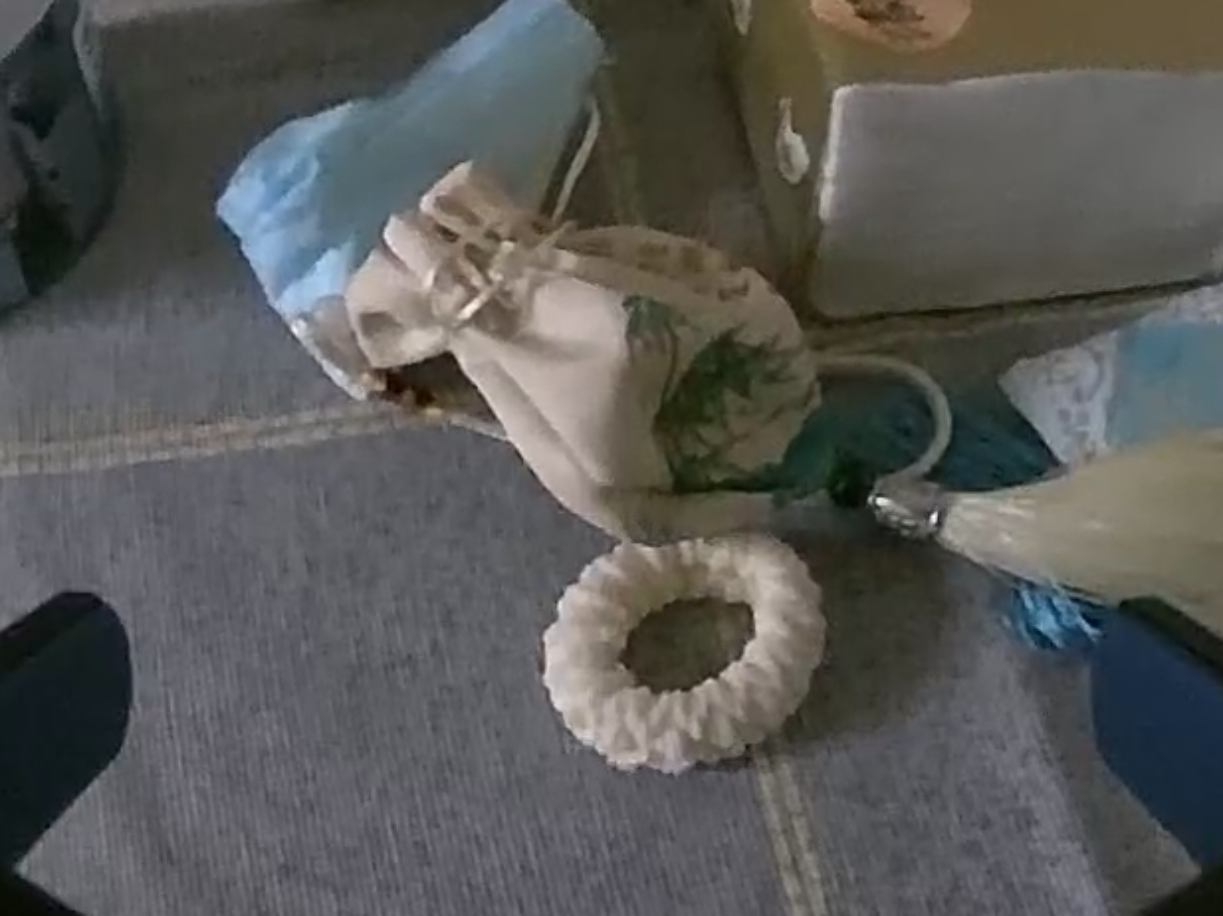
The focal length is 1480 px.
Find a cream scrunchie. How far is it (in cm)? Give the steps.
Position in the image: (647, 730)
Edges: (543, 670), (823, 639)
Size in pixels = √((823 - 543)² + (670 - 639)²) = 282 px
Physical size ≈ 4.6 cm
Distance = focal length · physical size / size in pixels = 1480 · 4.6 / 282 = 24.1 cm
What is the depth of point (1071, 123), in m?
0.263
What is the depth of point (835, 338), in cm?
29.0
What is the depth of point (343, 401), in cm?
28.3
